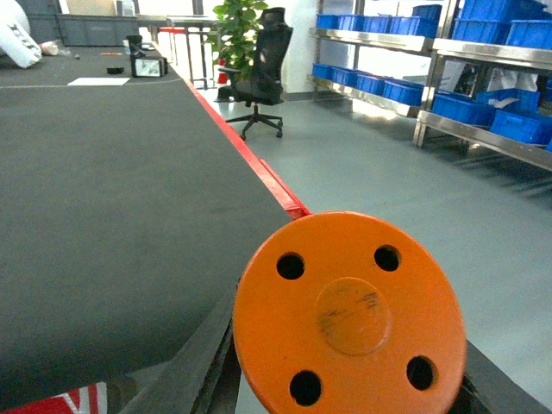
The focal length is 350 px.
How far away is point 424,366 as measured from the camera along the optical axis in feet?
0.219

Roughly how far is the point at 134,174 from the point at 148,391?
68.9cm

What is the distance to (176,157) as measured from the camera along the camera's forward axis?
0.773 m

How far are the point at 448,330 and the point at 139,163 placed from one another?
29.96 inches

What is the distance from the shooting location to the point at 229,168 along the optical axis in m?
0.725

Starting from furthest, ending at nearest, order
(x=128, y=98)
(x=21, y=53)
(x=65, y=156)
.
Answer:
1. (x=21, y=53)
2. (x=128, y=98)
3. (x=65, y=156)

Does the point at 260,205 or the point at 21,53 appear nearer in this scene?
the point at 260,205

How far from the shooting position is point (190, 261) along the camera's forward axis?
456mm

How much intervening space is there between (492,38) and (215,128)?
2.313 metres

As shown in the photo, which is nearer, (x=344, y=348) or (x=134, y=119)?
(x=344, y=348)

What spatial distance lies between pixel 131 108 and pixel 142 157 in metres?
0.436

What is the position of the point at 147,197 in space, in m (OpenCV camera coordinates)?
(-0.234, -0.030, 0.603)

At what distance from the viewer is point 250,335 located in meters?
0.067

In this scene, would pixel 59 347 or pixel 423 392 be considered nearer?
pixel 423 392

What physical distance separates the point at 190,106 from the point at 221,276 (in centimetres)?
85.3

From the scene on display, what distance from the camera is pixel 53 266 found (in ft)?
1.433

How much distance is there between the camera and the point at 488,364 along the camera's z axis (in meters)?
0.073

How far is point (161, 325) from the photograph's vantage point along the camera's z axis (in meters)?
0.385

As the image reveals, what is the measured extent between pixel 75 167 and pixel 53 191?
0.113 m

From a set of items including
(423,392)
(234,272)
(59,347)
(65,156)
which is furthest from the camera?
(65,156)

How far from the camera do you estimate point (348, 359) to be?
0.064 m

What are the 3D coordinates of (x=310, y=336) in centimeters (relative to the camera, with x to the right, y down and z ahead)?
(0.5, 2.3, 6.6)

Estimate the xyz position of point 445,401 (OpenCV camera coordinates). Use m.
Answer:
(0.030, 0.034, 0.063)
